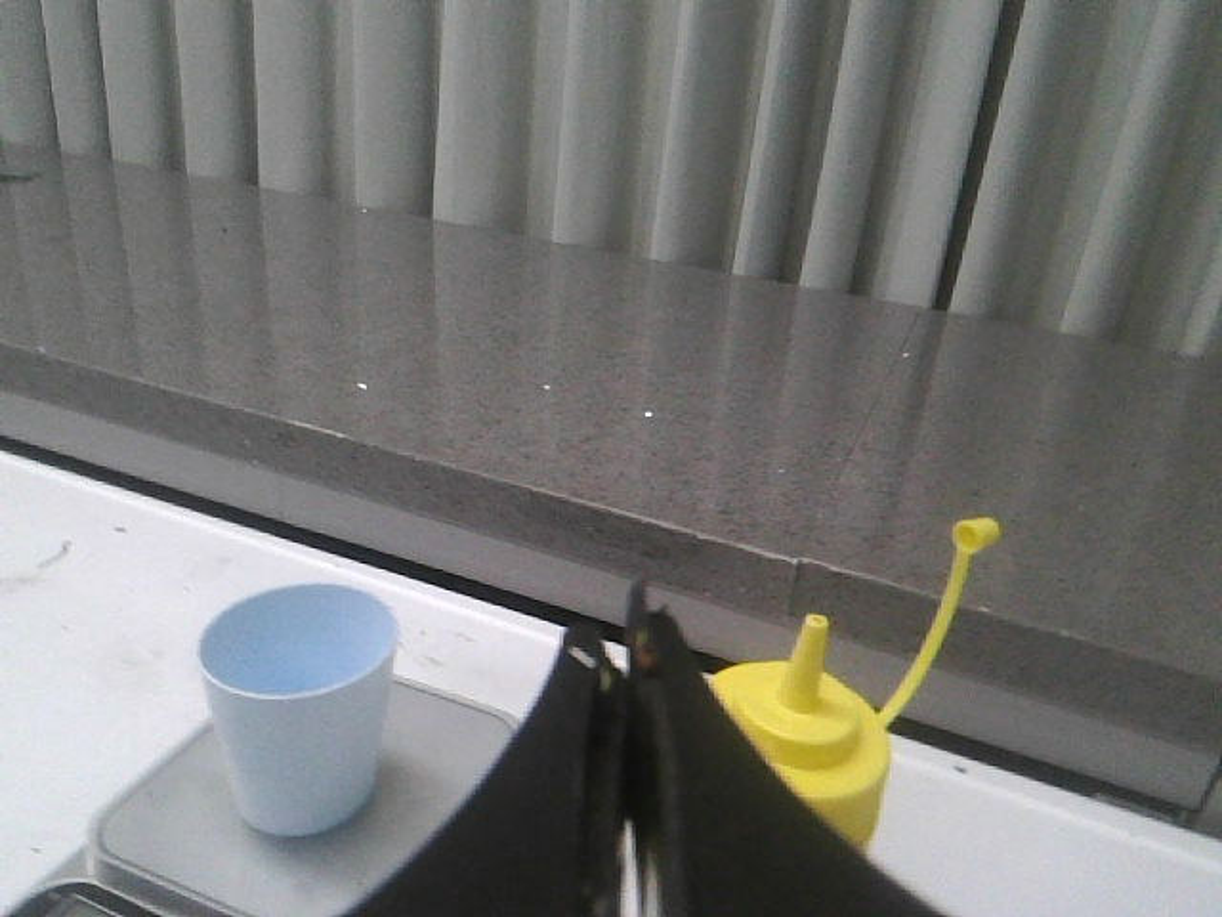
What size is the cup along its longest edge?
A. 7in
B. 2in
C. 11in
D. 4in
D.

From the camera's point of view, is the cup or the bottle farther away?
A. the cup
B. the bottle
A.

